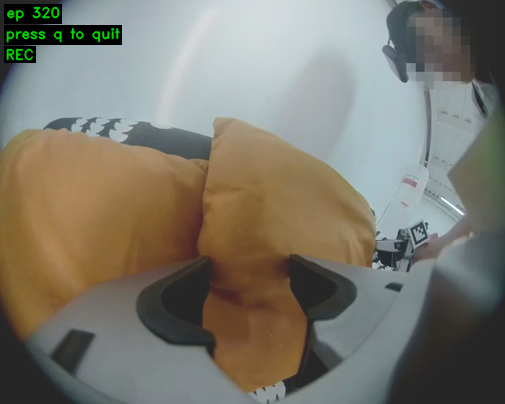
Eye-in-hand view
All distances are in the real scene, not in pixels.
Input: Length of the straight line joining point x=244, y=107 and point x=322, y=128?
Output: 0.23m
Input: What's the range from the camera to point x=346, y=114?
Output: 0.28m
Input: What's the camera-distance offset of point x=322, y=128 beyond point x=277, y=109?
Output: 0.04m
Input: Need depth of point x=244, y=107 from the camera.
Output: 0.23m
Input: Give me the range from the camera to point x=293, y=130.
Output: 0.27m
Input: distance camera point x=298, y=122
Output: 0.26m
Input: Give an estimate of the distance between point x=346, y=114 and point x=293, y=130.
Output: 0.23m
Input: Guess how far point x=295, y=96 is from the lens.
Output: 0.23m
